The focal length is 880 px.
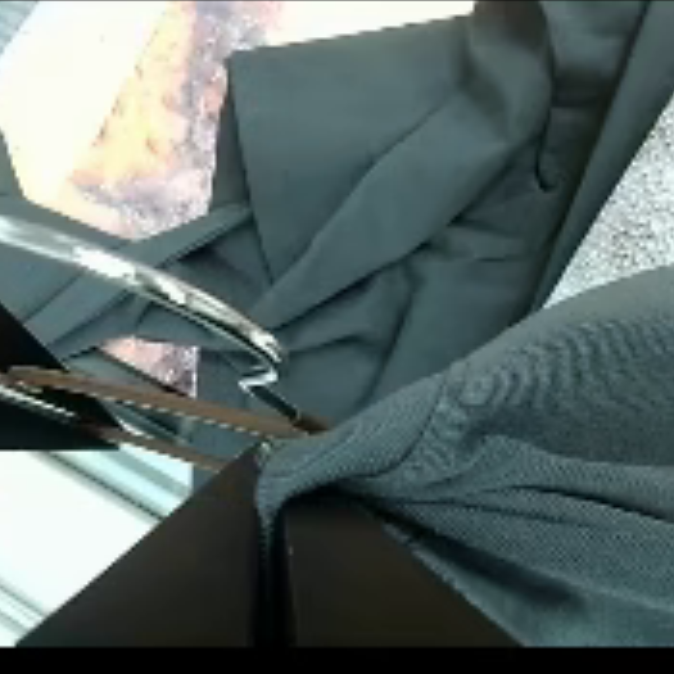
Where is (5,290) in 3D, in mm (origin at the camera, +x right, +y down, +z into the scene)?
(-194, -27, 506)

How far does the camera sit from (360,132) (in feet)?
1.51

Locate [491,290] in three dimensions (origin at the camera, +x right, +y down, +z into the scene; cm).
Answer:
(7.5, -2.3, 44.4)

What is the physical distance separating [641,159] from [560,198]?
3.9cm

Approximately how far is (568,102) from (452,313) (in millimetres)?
113

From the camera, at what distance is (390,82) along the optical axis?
0.46 meters

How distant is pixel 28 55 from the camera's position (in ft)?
1.72

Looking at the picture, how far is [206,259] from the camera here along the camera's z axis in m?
0.48

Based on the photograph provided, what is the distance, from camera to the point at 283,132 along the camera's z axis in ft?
1.52

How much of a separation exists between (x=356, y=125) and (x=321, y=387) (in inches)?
5.38

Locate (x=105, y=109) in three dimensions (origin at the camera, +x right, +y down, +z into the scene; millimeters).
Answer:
(-134, -132, 508)

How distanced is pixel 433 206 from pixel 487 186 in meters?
0.03

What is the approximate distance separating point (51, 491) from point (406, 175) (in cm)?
27.1

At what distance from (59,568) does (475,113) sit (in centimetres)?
34.0

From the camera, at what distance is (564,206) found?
44.1cm

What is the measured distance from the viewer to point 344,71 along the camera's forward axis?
46.8 centimetres

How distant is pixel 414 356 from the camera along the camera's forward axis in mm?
448

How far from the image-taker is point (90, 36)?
1.682ft
